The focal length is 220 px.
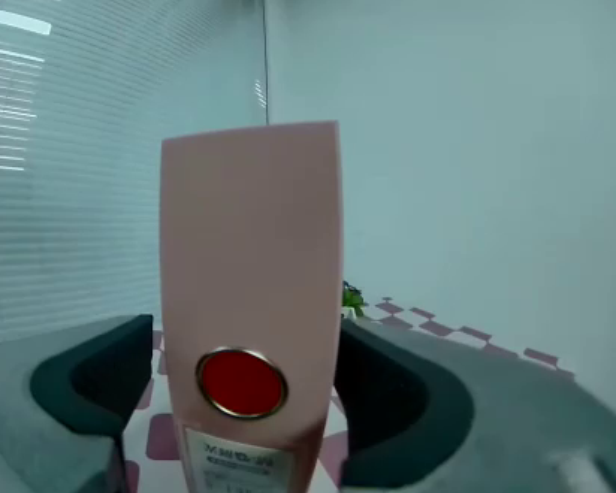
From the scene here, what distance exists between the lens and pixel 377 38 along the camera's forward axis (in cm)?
88.1

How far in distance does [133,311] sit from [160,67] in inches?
27.83

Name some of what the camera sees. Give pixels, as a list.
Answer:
- folder (250, 281)

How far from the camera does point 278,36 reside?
0.914 metres

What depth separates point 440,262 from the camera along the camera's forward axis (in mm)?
950

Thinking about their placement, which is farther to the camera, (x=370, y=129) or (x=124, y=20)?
(x=370, y=129)

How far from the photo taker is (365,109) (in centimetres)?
97.7

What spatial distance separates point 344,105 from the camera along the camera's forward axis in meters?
1.007

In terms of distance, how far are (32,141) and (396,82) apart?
1323 mm

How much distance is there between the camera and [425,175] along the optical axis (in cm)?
93.0

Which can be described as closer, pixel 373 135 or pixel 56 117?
pixel 56 117

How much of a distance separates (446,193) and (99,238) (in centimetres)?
119.1

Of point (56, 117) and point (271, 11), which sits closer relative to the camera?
point (56, 117)

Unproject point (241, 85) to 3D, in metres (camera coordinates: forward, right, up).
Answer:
(0.731, -0.233, 0.641)

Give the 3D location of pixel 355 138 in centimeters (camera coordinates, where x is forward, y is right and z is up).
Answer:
(101.7, 24.3, 49.8)

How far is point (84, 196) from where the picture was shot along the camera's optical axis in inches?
12.77

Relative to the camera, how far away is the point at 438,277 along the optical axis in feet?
3.147

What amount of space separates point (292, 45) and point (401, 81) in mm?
686
